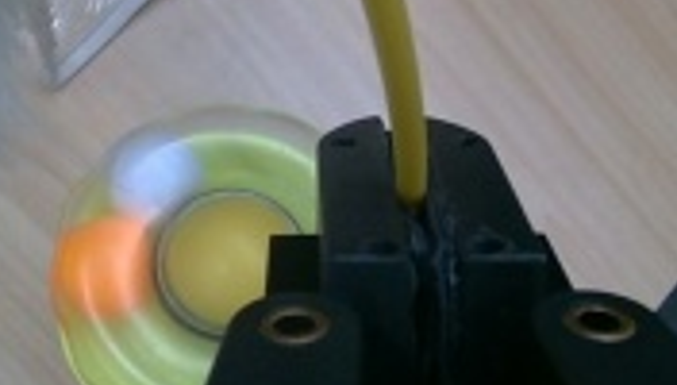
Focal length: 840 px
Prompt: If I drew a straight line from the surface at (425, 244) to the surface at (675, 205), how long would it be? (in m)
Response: Estimated: 0.424 metres.

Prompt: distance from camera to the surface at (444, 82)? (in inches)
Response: 17.1 inches from the camera.

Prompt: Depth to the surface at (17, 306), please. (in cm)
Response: Roughly 35.2 centimetres.

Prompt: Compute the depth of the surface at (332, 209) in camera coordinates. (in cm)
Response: It's 8.9 centimetres away.

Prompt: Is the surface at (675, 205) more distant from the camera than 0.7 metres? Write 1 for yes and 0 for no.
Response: 0

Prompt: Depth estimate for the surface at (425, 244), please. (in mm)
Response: 88 millimetres.

